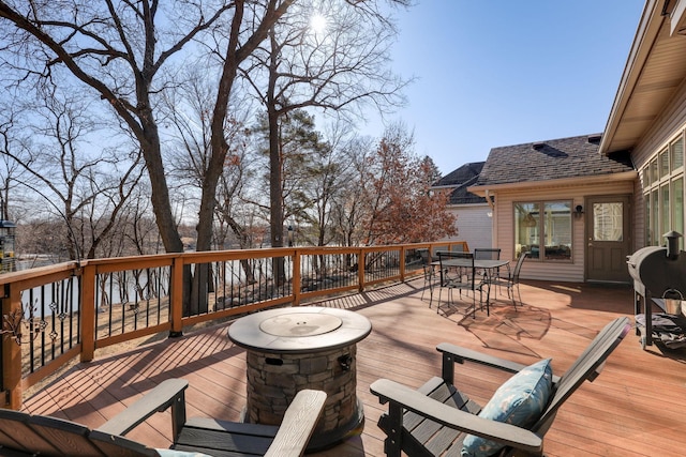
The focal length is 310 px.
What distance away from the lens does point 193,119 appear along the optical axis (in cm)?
1335

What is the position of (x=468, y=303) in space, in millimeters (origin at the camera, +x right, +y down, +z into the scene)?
(2198, 1310, 5445)

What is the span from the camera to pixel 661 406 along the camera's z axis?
7.36 ft

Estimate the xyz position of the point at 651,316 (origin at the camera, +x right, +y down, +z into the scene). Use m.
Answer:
(3.36, 0.96, 3.40)

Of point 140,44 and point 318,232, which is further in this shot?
point 318,232

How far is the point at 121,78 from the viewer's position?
8016 mm

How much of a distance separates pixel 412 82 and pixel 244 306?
337 inches

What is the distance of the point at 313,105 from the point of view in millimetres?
9711

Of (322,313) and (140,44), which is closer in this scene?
(322,313)

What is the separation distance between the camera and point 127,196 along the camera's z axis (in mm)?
12570

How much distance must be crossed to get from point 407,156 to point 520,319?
10.5 m

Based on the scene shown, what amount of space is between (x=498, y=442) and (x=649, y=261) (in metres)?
3.55

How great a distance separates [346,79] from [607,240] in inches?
327

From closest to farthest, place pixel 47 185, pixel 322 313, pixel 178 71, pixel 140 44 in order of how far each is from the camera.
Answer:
pixel 322 313, pixel 140 44, pixel 178 71, pixel 47 185

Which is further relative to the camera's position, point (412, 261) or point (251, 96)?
point (412, 261)

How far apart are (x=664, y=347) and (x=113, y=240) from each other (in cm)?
1840

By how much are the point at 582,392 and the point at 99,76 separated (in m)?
10.8

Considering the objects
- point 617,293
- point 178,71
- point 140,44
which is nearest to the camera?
point 617,293

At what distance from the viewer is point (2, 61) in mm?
6754

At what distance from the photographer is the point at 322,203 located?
49.2 feet

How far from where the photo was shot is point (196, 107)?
43.4ft

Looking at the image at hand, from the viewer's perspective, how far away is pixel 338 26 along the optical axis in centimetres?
882

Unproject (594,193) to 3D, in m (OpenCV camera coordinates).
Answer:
(6.00, -0.84, 7.45)
